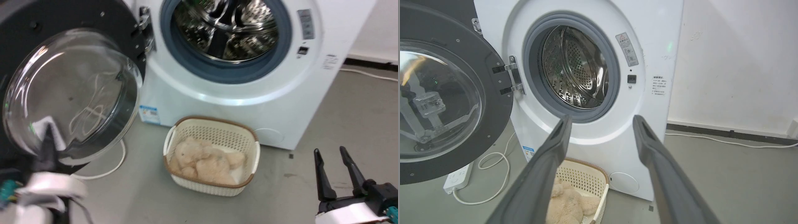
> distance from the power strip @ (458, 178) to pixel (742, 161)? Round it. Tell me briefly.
54 in
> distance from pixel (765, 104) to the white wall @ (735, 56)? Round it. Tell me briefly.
12 in
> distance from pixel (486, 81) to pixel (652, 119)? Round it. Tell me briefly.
20 in
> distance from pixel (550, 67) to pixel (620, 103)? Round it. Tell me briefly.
13 in
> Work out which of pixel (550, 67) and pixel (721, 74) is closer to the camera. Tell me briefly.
Pixel (550, 67), by the look of it.
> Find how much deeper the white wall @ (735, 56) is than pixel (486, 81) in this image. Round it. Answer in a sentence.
It's 9 in deeper.
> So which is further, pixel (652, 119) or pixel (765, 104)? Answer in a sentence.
Pixel (765, 104) is further.
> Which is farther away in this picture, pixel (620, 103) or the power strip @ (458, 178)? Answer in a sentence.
The farther one is the power strip @ (458, 178).
